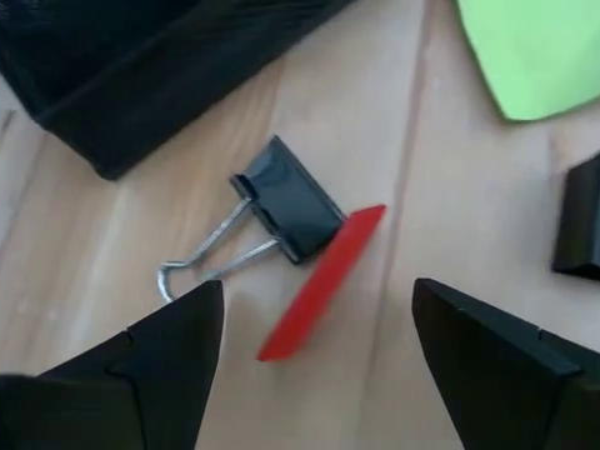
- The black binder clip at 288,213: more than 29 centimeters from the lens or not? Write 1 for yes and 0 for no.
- 0
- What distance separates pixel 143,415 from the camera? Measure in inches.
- approx. 2 inches
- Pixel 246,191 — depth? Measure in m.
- approx. 0.12 meters
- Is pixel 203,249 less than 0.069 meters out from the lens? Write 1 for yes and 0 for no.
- 0
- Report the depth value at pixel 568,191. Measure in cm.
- approx. 12 centimeters
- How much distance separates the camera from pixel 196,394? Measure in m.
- approx. 0.08 meters
